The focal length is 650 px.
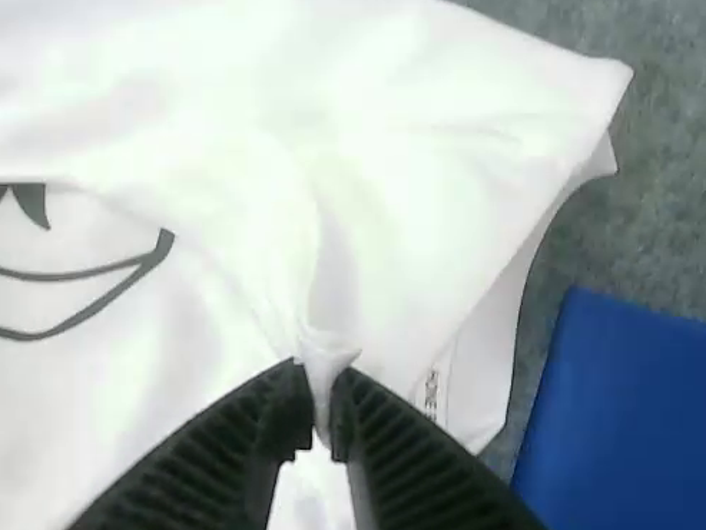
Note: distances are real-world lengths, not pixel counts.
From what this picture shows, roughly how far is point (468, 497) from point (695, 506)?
0.15 metres

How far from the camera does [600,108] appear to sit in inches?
6.48

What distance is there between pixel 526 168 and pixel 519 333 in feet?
0.21

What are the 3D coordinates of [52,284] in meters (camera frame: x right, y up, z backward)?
(-0.088, -0.006, -0.192)

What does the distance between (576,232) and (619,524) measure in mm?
91

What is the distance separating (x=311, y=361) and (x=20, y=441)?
12.0 centimetres

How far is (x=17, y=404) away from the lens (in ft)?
0.65

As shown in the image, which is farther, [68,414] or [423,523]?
[68,414]

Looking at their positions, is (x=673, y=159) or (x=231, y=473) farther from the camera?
(x=673, y=159)

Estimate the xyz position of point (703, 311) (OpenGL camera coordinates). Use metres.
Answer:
(0.112, -0.015, -0.208)

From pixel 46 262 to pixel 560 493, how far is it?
6.64 inches

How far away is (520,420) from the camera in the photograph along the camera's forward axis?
21.1 cm

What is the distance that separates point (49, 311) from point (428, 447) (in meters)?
0.14

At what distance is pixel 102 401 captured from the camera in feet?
0.63

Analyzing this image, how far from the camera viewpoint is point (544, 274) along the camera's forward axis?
20.4 centimetres

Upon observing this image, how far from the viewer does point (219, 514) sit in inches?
3.47

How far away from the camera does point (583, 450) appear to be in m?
0.20

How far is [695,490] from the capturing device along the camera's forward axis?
19.9 centimetres

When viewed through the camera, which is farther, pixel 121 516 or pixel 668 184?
pixel 668 184

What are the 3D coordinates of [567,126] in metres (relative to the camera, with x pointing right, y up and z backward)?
(0.054, 0.034, -0.164)

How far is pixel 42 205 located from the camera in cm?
18.9
